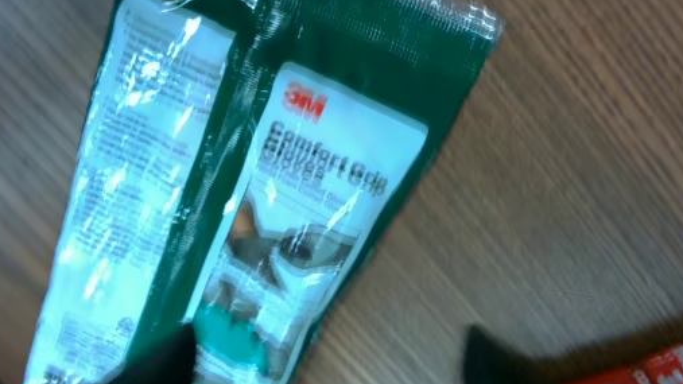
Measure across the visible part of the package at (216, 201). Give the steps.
Physical span ≈ 14.5 cm
Edge pixels: (77, 165), (374, 243)
Span in the image = √((374 - 77)² + (243 - 165)²) = 307 px
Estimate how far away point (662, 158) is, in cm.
15.6
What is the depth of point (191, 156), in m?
0.194
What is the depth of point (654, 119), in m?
0.153
